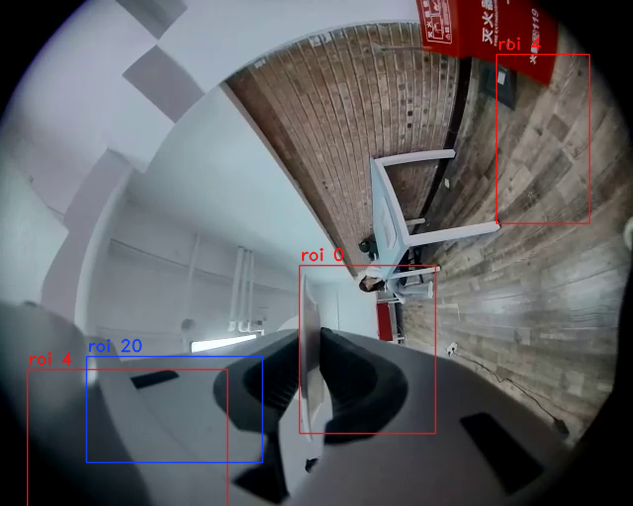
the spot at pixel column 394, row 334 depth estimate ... 4.27 m.
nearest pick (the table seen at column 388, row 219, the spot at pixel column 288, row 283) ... The table seen at column 388, row 219.
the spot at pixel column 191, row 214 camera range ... 1.41 m.
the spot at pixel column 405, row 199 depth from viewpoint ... 1.57 m.
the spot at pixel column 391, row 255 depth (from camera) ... 1.10 m.
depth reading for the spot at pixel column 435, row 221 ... 1.55 m.
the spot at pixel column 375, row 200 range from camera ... 1.41 m.
